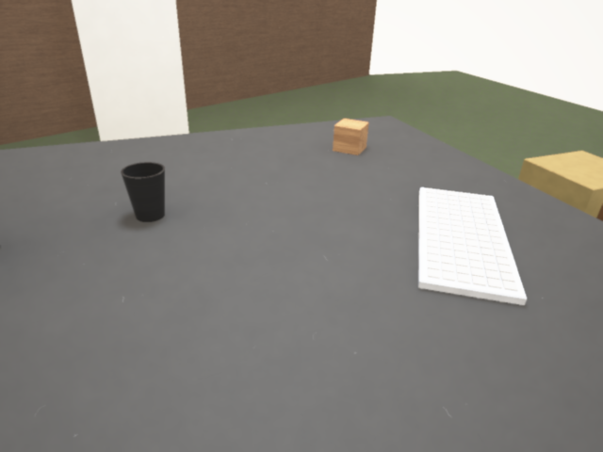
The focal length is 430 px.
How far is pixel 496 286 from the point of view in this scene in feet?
1.809

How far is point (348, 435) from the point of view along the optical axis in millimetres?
383

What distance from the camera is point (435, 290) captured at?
0.564 metres

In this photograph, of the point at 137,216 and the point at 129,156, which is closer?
the point at 137,216

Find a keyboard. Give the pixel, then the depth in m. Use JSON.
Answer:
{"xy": [465, 248], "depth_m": 0.634}

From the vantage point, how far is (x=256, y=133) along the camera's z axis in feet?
3.650

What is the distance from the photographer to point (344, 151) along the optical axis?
100.1cm

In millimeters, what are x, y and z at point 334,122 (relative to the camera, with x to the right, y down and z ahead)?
(91, -288, 1213)

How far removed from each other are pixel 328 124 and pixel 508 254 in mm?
694

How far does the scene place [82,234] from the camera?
662 mm

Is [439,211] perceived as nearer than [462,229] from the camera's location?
No

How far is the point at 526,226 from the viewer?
2.381ft

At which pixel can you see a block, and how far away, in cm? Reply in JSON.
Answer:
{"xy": [350, 137], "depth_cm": 97.9}

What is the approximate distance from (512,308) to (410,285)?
12.5 centimetres

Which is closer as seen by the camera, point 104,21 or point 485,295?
point 485,295

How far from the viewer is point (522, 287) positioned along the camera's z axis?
55.6 centimetres

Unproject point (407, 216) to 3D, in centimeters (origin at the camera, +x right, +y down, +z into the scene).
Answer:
(18.2, -1.7, 74.5)

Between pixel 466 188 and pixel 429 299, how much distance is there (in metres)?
0.381

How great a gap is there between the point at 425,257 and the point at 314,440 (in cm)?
31.6

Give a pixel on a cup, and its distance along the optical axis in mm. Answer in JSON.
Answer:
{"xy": [146, 189], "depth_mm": 664}
